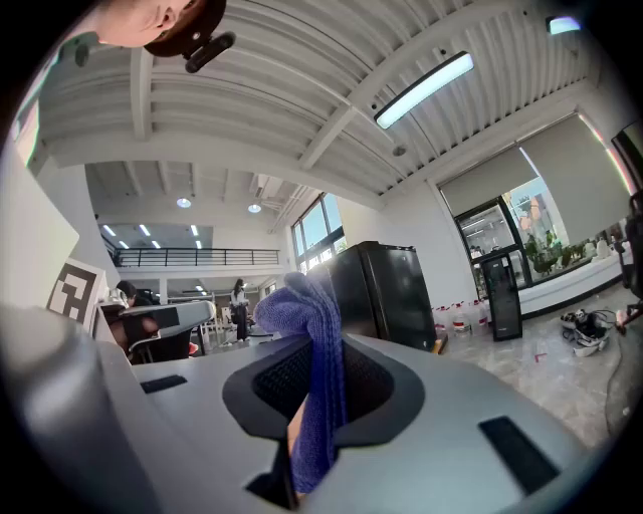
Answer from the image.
Tell me the distance from the camera to the spot at (388, 209).
A. 20 feet
B. 81 feet
C. 40 feet
D. 10 feet
D

If you measured from the camera, would the spot at (455, 197) or the spot at (255, 255) be closer?
A. the spot at (255, 255)
B. the spot at (455, 197)
B

the depth at the spot at (267, 264)?
A. 23 feet
B. 14 feet
C. 9 feet
D. 37 feet
A

Seen from the camera, which is farther off, the spot at (459, 286) or the spot at (214, 215)?
A. the spot at (459, 286)
B. the spot at (214, 215)
B

Estimate depth: the spot at (282, 217).
A. 22 feet
B. 41 feet
C. 11 feet
D. 6 feet
A

